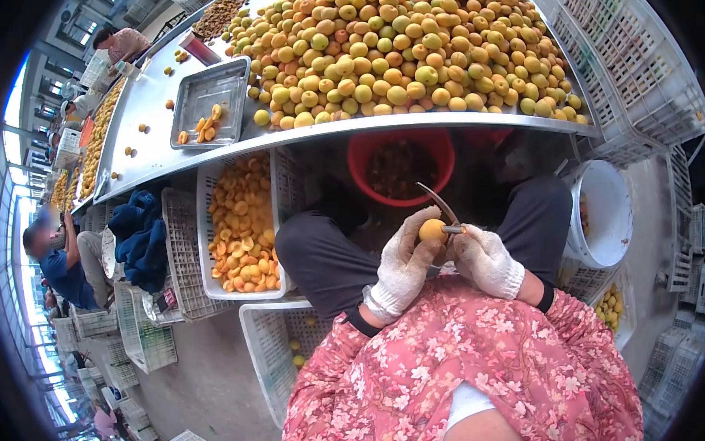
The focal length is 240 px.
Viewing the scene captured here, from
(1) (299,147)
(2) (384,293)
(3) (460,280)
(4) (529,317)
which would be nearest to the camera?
(4) (529,317)

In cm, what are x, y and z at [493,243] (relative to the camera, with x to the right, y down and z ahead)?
(17.0, 2.8, 25.7)

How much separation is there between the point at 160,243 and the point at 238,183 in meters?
0.369

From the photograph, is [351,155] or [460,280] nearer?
[460,280]

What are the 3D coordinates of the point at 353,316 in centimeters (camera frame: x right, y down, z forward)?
(0.1, 13.8, 33.3)

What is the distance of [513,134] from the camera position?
699 millimetres

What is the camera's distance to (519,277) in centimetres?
25.0

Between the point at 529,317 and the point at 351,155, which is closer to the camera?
the point at 529,317

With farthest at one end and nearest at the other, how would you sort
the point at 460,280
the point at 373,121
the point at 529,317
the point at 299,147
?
the point at 299,147 > the point at 373,121 > the point at 460,280 > the point at 529,317

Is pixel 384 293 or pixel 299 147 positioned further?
pixel 299 147

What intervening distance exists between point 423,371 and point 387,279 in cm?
12.9

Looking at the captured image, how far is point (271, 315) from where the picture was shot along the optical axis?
810 millimetres

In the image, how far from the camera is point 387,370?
0.747ft

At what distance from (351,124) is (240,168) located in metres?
0.559

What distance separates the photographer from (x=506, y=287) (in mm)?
251

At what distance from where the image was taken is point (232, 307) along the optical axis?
887 millimetres

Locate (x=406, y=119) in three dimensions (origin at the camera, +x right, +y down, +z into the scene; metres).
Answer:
(0.099, -0.187, 0.412)

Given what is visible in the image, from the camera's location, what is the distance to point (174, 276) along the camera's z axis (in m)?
0.655

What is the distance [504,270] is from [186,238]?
984 millimetres

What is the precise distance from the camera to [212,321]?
3.104ft

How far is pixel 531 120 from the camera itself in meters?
0.377

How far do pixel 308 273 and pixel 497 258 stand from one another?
13.40 inches

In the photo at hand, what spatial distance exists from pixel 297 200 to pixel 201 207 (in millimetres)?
366
